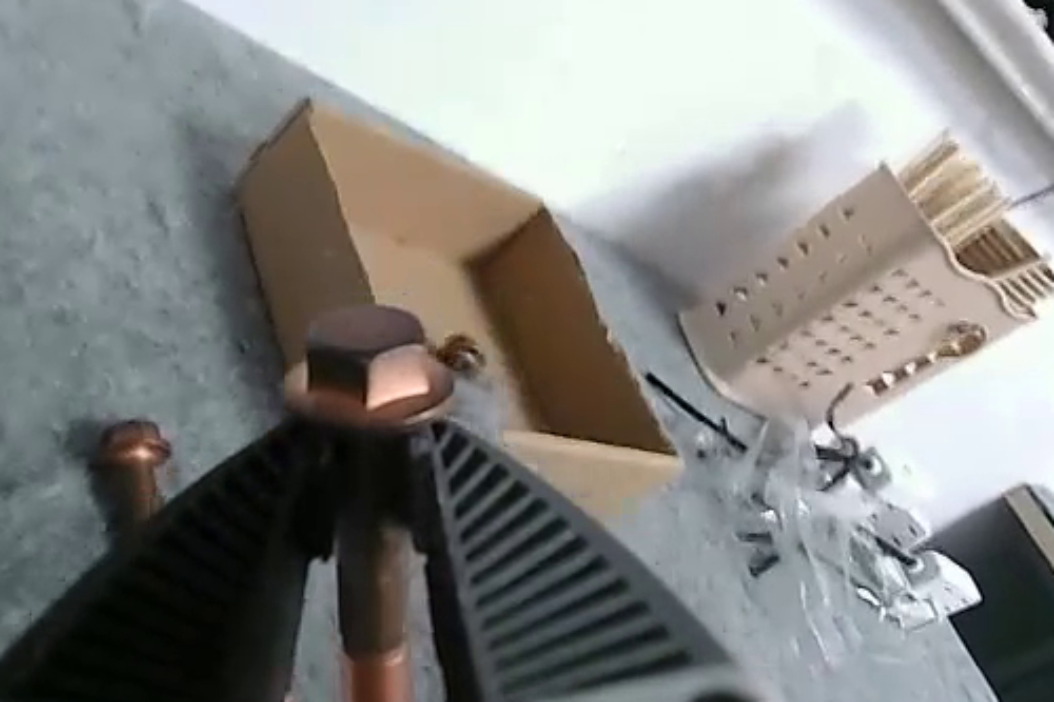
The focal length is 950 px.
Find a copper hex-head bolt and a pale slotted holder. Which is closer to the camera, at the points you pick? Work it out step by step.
Copper hex-head bolt: pixel (133, 447), depth ≈ 25.1 cm
Pale slotted holder: pixel (911, 273), depth ≈ 55.2 cm
Compare the depths: 25.1 < 55.2
Answer: copper hex-head bolt
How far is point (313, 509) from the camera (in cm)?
11.5
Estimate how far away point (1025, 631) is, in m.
1.152
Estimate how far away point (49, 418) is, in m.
0.254
